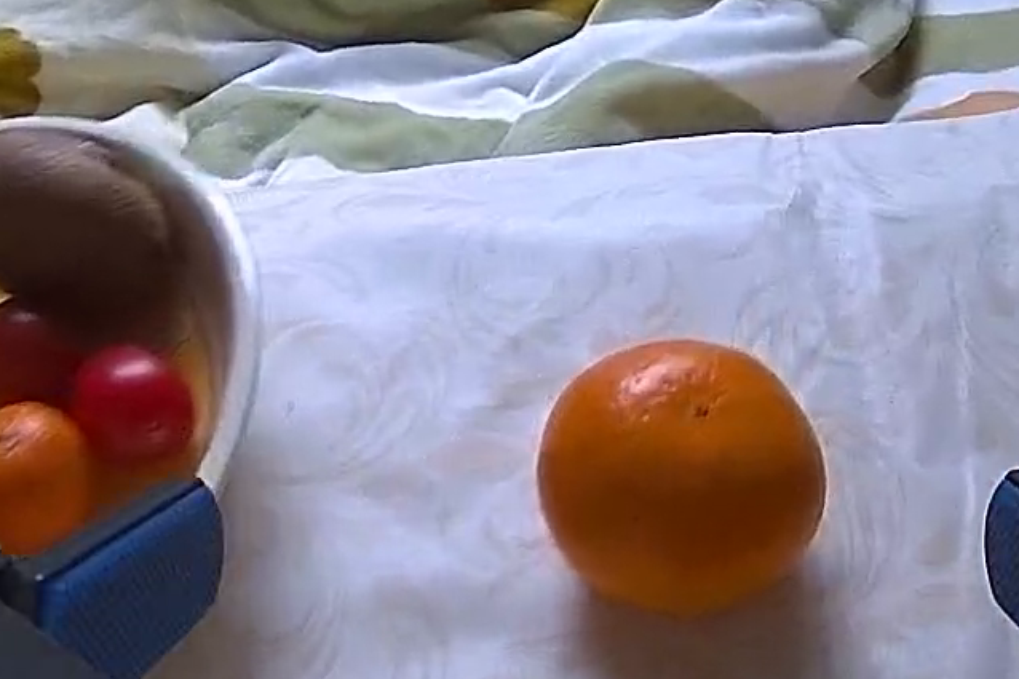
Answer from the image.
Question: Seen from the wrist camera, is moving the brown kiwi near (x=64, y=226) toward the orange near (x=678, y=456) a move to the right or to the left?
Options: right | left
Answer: right

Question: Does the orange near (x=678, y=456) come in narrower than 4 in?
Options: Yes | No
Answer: Yes

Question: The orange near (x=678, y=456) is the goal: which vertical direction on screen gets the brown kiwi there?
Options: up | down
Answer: down

